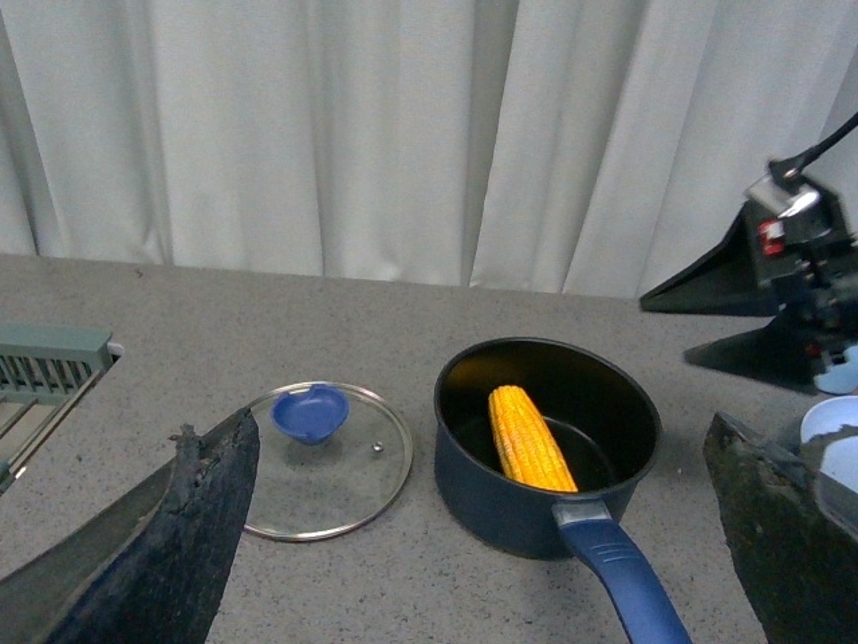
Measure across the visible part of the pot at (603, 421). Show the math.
Physical size ≈ 13.9 cm
Opposite edges: (449, 510), (635, 484)
Apparent size = √((635 − 449)² + (510 − 484)²) = 188 px
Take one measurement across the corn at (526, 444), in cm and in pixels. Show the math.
Physical size ≈ 4.3 cm
Opposite edges: (500, 458), (549, 433)
Apparent size = √((549 − 500)² + (458 − 433)²) = 55 px
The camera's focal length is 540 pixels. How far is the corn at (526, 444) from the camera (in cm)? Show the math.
Distance from the camera = focal length × physical size ÷ apparent size = 540 × 4.3 ÷ 55 = 42.2 cm
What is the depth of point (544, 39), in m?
0.540
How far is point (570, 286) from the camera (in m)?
0.716
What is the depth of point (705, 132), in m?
0.606
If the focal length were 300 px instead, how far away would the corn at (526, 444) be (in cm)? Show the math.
Distance from the camera = focal length × physical size ÷ apparent size = 300 × 4.3 ÷ 55 = 23.5 cm
